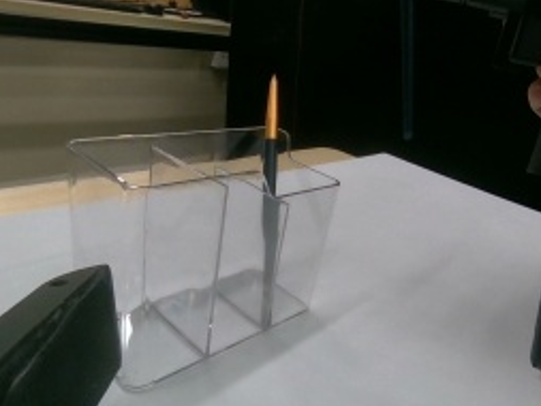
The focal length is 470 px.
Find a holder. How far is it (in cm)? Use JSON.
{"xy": [208, 246], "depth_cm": 19.9}
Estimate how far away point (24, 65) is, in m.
1.328
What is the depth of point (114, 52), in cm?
151.2
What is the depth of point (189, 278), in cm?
19.9
